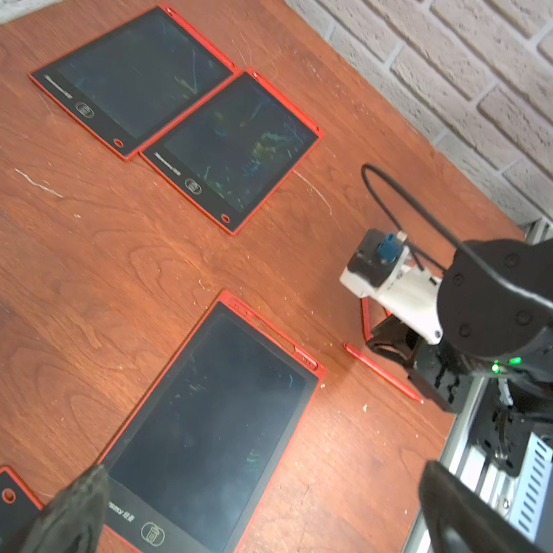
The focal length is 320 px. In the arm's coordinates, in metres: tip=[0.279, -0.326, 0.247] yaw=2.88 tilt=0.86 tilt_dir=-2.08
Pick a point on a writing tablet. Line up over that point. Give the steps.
Writing tablet: pixel (190, 459)
Where the gripper would land: (203, 435)
Gap right in the image ≈ -0.011 m
Gap up in the image ≈ -0.020 m
Image right, in the arm's axes = (cos(yaw), sin(yaw)) = (cos(2.88), sin(2.88)) = (-0.966, 0.259)
Image up, in the arm's axes = (-sin(yaw), cos(yaw)) = (-0.259, -0.966)
Move = gap right * image right + gap up * image up = -0.011 * (-0.966, 0.259) + (-0.020) * (-0.259, -0.966) = (0.016, 0.016) m
New position = tip + move = (0.279, -0.326) + (0.016, 0.016) = (0.295, -0.310) m
Distance to move = sqrt(0.016^2 + 0.016^2) = 0.023 m
Lined up already (within 0.02 m)? 0.023 >= 0.02, so no
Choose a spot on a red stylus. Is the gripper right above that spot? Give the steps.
Red stylus: pixel (354, 351)
Where the gripper would land: (203, 435)
Gap right in the image ≈ 0.167 m
Gap up in the image ≈ 0.081 m
Image right, in the arm's axes = (cos(yaw), sin(yaw)) = (cos(2.88), sin(2.88)) = (-0.966, 0.259)
Image up, in the arm's axes = (-sin(yaw), cos(yaw)) = (-0.259, -0.966)
Move = gap right * image right + gap up * image up = 0.167 * (-0.966, 0.259) + 0.081 * (-0.259, -0.966) = (-0.182, -0.035) m
New position = tip + move = (0.279, -0.326) + (-0.182, -0.035) = (0.097, -0.361) m
Distance to move = sqrt((-0.182)^2 + (-0.035)^2) = 0.185 m
Lined up (within 0.02 m)? 0.185 >= 0.02, so no
